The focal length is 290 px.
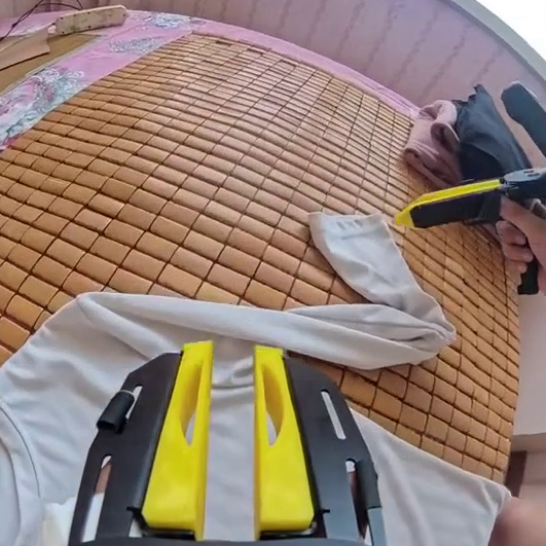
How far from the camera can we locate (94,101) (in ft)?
1.98

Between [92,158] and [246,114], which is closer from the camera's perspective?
[92,158]

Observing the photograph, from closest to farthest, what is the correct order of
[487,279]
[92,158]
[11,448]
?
1. [11,448]
2. [92,158]
3. [487,279]

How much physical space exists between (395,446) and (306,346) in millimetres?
222

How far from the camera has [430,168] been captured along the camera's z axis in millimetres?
802

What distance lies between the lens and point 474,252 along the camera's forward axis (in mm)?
721

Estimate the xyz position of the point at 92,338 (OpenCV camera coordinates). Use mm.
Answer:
(-236, 77, 322)

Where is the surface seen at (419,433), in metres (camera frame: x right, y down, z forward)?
(0.267, 0.262, 0.421)

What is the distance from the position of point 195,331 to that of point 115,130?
515mm

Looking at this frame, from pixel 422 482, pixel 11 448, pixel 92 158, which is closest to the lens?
pixel 11 448

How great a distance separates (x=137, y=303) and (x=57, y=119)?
58.7 centimetres

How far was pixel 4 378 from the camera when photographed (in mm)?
250

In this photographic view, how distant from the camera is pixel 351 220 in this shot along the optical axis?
0.59 meters

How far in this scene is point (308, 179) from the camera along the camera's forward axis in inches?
24.74

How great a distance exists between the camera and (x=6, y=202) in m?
0.41

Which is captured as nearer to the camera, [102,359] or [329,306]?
[102,359]

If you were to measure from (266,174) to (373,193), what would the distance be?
0.862 feet

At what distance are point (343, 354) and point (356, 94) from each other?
1006 millimetres

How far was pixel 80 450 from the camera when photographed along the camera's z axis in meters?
0.25

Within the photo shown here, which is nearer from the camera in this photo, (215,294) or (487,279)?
(215,294)

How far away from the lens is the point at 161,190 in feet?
1.66

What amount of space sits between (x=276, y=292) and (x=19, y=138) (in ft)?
2.32

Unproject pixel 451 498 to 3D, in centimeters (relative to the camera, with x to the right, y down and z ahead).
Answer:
(33.8, 36.8, 35.5)
